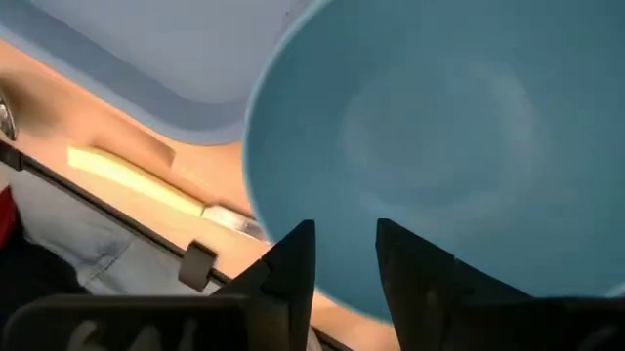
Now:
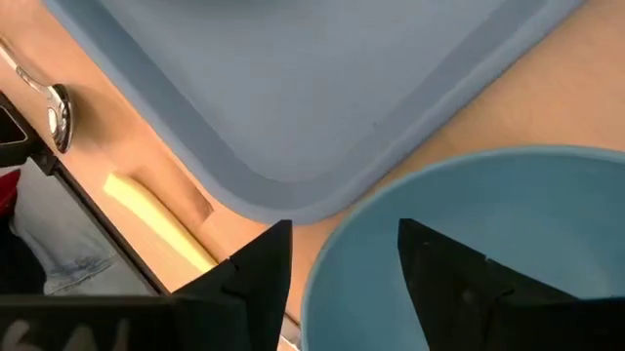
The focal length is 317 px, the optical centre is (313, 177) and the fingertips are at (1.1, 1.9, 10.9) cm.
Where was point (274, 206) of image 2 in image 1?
[216, 125]
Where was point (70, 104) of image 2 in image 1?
[2, 92]
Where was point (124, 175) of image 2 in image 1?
[83, 146]
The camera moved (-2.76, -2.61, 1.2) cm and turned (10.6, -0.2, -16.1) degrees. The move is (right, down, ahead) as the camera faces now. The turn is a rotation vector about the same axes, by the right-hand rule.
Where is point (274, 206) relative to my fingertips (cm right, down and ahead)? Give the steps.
In image 1: (216, 125)
Lens distortion: small
Without the rotation = (216, 125) rotated by (-10.6, 0.2, 16.1) degrees = (229, 159)
Disparity in y = 159 - 206 = -47 px
Pixels from centre = 159 - 177 = -18 px
Depth = (focal length * move down - pixels from centre * move ahead) / disparity = (317 * (-2.61) - (-18) * 1.2) / (-47) = (-827.37 - (-21.6)) / (-47) = -805.77 / (-47) = 17.1 cm
Right of the camera = (x - centre x) * depth / focal length = (274 - 313) * 17.1 / 317 = -2.1 cm
Down from the camera = (y - centre y) * depth / focal length = (206 - 177) * 17.1 / 317 = 1.6 cm
Offset = (right, down, depth) - fingertips = (-2.1, 1.6, 17.1) - (1.1, 1.9, 10.9) = (-3.2, -0.3, 6.2) cm
Between the fingers? no
